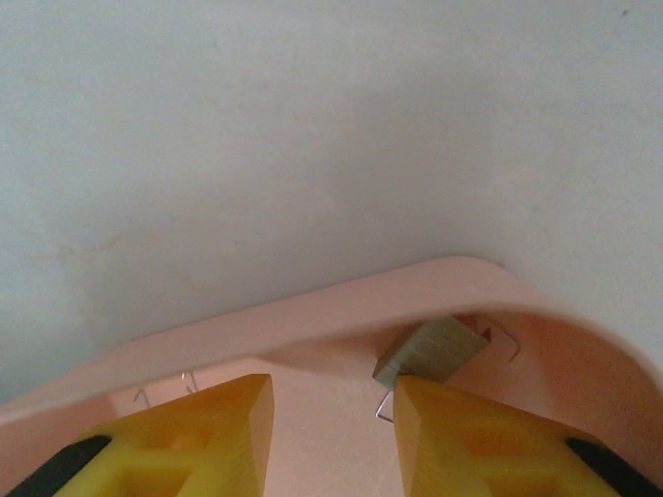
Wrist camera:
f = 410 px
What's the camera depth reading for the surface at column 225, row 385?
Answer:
8.3 cm
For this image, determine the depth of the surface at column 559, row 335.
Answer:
8.6 cm
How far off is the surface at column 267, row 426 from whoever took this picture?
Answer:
8.7 cm
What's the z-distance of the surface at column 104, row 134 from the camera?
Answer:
9.6 cm
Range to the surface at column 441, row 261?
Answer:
8.7 cm
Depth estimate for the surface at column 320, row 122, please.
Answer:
8.5 cm
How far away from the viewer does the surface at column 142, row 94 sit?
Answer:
9.1 cm
